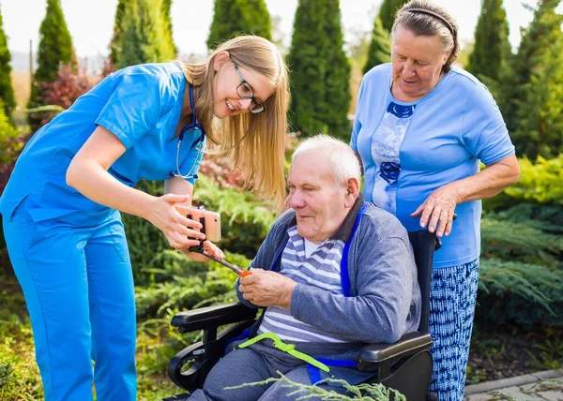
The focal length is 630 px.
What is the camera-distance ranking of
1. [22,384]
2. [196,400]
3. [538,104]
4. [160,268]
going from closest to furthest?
[196,400] → [22,384] → [160,268] → [538,104]

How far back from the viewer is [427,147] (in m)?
2.28

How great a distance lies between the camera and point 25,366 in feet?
11.4

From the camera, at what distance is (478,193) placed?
2281 mm

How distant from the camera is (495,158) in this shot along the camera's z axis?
232 cm

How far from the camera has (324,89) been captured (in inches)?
308

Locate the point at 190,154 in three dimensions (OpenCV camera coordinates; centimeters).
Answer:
(-35, -18, 240)

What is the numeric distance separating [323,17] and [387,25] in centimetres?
123

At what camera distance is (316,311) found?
2.01 m

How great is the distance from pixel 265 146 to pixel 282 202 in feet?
0.89

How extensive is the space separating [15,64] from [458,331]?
7143 millimetres

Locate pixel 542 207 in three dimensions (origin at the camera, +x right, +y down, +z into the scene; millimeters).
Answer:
(2035, 55, 4914)

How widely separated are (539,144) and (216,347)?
5.12 meters

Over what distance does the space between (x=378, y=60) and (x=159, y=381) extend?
19.2 feet

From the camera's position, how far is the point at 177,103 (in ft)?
7.14

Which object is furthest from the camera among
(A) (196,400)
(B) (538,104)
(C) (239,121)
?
(B) (538,104)

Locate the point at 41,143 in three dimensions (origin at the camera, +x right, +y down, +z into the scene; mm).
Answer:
(-799, -189, 2104)

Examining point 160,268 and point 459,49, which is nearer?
point 459,49

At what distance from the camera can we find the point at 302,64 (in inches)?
306

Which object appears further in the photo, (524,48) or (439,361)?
(524,48)

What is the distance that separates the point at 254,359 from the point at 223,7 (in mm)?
5755

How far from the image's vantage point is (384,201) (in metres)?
2.41

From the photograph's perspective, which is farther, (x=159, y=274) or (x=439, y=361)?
(x=159, y=274)
